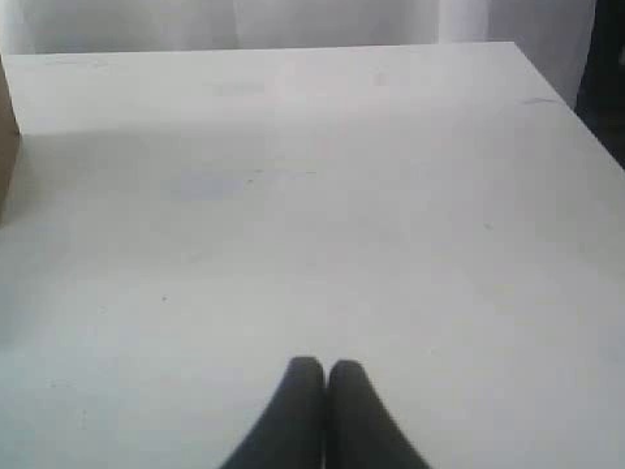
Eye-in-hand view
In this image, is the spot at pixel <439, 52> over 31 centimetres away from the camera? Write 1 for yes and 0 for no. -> 1
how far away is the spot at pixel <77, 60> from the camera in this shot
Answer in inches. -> About 27.4 inches.
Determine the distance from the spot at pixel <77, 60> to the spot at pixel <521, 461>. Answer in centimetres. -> About 60.6 centimetres.
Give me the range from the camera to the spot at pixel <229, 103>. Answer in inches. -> About 23.6 inches.
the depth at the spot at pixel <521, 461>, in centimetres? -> About 28.5 centimetres.
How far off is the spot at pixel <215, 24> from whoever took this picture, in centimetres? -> About 75.6 centimetres.
